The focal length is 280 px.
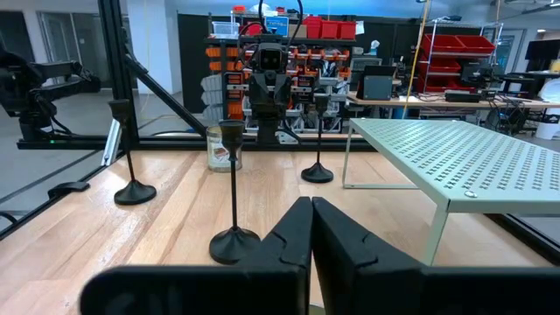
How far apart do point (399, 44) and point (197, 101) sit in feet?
9.418

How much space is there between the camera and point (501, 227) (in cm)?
43.5

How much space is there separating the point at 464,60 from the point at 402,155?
15.755 ft

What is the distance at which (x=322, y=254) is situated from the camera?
83 millimetres

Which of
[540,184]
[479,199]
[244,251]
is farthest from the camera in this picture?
[244,251]

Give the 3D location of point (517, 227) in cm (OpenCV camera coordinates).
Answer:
(34.9, 10.0, 41.7)

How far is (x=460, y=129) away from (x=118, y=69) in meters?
0.730

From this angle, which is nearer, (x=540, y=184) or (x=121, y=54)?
(x=540, y=184)

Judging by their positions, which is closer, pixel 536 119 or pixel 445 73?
pixel 536 119

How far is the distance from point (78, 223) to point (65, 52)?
4.695 meters

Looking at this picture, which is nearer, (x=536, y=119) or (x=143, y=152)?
(x=143, y=152)

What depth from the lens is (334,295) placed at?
0.242ft

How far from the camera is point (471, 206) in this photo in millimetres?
224

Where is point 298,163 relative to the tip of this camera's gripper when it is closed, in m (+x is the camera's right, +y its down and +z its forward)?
(0.028, -0.011, 0.570)

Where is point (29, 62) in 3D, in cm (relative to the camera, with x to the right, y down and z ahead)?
(-62.5, -24.1, 69.4)

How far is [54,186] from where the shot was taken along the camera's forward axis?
1.693 ft

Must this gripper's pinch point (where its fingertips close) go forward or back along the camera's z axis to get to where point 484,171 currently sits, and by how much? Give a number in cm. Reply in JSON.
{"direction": "forward", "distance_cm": 17.2}

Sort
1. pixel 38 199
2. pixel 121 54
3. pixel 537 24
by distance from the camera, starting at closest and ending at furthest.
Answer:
pixel 38 199 → pixel 121 54 → pixel 537 24

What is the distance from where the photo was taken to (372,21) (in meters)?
3.824

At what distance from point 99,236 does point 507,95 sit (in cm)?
355.4

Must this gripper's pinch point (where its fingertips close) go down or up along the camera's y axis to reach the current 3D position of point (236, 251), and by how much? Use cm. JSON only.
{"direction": "down", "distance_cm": 9.5}

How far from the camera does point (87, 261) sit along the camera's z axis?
1.115 feet

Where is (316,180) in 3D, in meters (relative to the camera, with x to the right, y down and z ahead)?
(0.068, 0.041, 0.574)

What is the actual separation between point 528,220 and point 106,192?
708 mm

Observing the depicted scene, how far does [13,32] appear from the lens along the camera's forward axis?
12.260ft

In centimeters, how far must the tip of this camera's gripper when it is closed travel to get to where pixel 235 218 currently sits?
26.2

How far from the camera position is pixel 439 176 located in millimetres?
264
